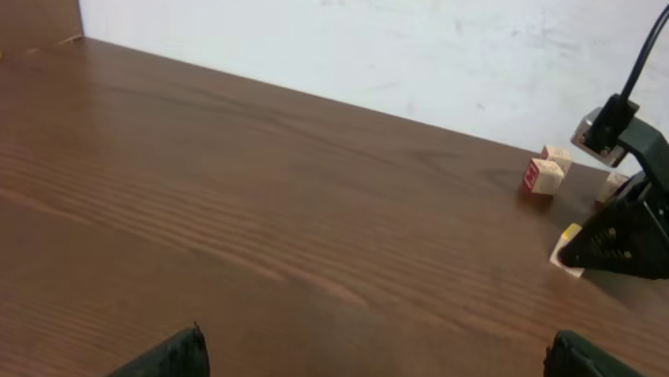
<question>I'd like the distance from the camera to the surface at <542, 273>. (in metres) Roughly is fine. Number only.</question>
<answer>0.37</answer>
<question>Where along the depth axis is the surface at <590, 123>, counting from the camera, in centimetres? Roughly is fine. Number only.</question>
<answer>32</answer>
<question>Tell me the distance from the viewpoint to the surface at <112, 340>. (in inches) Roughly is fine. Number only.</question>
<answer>11</answer>
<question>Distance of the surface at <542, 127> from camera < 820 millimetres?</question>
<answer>Yep.</answer>
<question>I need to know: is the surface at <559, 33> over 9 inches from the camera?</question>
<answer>Yep.</answer>
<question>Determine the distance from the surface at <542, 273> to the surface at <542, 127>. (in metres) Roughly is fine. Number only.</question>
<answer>0.26</answer>
